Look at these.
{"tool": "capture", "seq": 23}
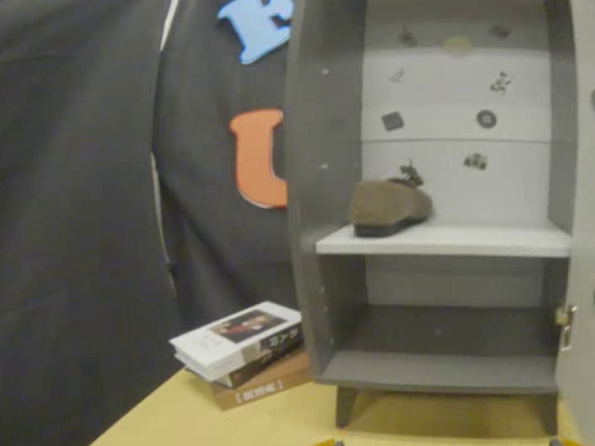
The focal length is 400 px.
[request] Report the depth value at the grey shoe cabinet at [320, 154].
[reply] 56.1 cm
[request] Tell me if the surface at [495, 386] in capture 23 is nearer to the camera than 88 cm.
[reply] yes
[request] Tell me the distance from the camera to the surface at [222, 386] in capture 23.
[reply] 68.2 cm
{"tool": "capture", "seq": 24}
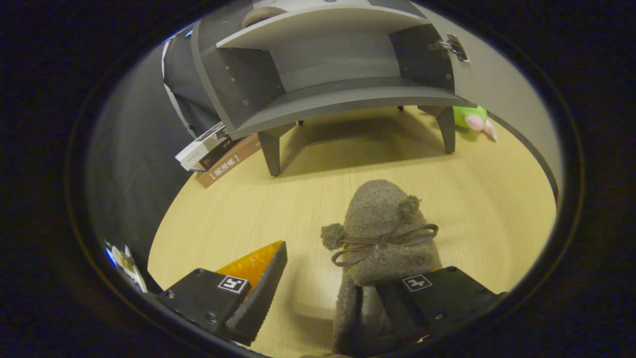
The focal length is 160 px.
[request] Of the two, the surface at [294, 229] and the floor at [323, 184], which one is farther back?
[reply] the floor at [323, 184]
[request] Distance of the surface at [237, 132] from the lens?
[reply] 20.5 cm
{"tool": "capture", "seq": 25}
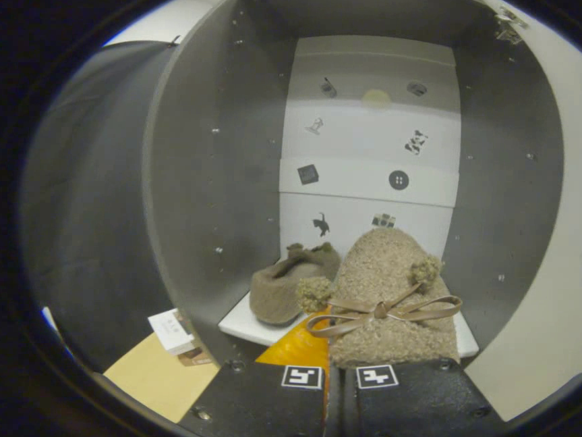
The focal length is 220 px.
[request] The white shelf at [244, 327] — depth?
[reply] 26.7 cm
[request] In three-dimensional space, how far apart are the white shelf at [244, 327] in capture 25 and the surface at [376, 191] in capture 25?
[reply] 34.0 cm
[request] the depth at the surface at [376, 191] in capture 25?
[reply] 38.1 cm
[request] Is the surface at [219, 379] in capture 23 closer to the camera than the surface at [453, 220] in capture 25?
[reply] no
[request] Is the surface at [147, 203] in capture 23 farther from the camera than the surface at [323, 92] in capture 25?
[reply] yes
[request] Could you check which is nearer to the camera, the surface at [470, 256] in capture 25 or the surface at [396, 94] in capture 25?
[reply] the surface at [470, 256] in capture 25
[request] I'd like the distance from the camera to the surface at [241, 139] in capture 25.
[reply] 29.1 cm
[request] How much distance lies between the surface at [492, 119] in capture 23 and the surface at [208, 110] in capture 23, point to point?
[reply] 69.4 cm
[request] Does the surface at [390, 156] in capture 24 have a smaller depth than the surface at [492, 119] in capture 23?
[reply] yes
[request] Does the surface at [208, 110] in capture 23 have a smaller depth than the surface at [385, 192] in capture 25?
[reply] no
